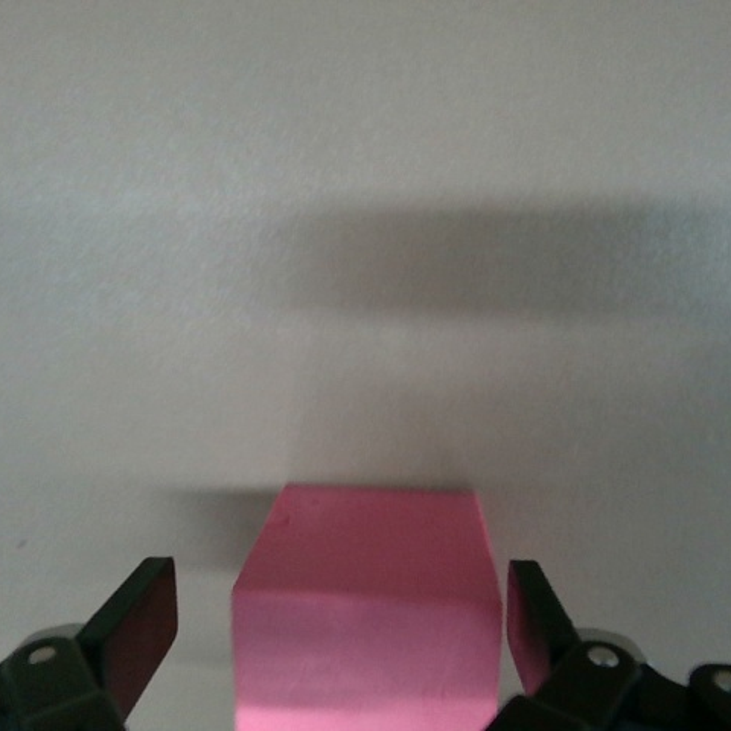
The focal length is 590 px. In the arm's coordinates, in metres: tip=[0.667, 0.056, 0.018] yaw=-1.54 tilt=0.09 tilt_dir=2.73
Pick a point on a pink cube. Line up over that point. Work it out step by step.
Pink cube: at (367, 602)
Where the gripper would land: (340, 595)
Offset right in the picture: about 0.010 m
Offset up in the picture: about 0.019 m
Picture right, in the arm's axes = (cos(yaw), sin(yaw)) = (cos(-1.54), sin(-1.54)) = (0.031, -1.000)
Picture up, in the arm's axes = (-sin(yaw), cos(yaw)) = (1.000, 0.031)
Move = offset right * picture right + offset up * picture up = 0.010 * (0.031, -1.000) + 0.019 * (1.000, 0.031) = (0.019, -0.009) m
New position = tip + move = (0.667, 0.056) + (0.019, -0.009) = (0.686, 0.047) m
Distance to move = sqrt(0.019^2 + (-0.009)^2) = 0.021 m
Already lined up (within 0.02 m)? 0.021 >= 0.02, so no
